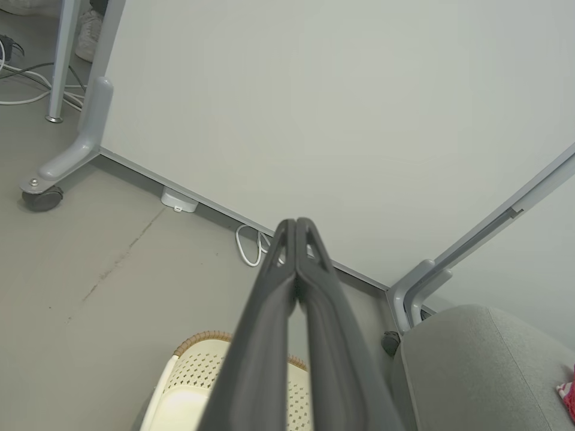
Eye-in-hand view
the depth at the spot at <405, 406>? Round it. Approximately 0.61 meters
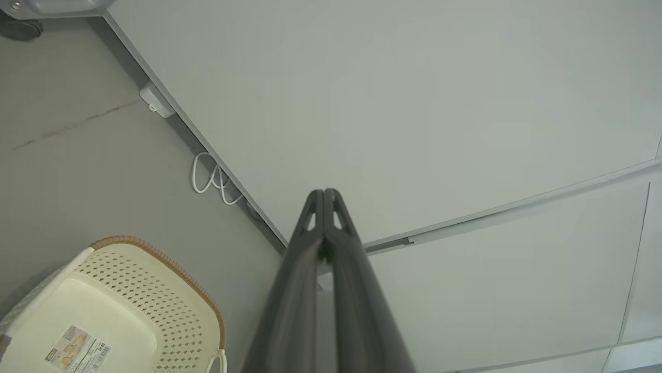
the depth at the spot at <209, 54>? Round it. Approximately 0.61 meters
